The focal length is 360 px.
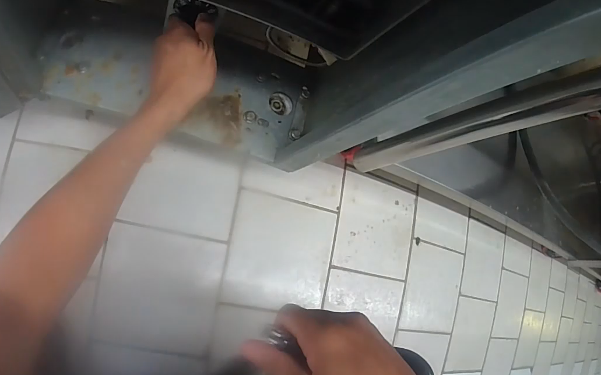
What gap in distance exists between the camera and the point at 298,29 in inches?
13.70

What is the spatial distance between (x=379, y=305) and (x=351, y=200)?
22.1 centimetres

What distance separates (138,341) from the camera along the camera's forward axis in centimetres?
48.4

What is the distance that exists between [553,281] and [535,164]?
2.077 ft

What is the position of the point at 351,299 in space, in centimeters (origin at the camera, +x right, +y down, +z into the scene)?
(10.5, 21.5, 68.0)

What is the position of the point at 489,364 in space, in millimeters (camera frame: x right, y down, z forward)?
(578, 468, 846)

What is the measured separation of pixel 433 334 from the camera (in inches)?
29.92

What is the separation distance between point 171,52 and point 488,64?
294 millimetres

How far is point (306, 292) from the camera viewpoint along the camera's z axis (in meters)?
0.64

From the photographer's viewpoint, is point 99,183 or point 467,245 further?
point 467,245

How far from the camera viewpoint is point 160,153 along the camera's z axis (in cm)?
56.2

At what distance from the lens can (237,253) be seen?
0.60m

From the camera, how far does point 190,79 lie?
344 millimetres

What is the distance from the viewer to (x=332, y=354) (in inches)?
7.77

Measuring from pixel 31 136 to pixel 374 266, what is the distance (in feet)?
2.25

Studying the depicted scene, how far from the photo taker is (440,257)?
79.4 cm

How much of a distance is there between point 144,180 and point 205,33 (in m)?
0.29

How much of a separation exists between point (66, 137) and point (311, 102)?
39.2cm

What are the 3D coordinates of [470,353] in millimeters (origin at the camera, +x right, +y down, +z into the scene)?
(478, 411, 814)
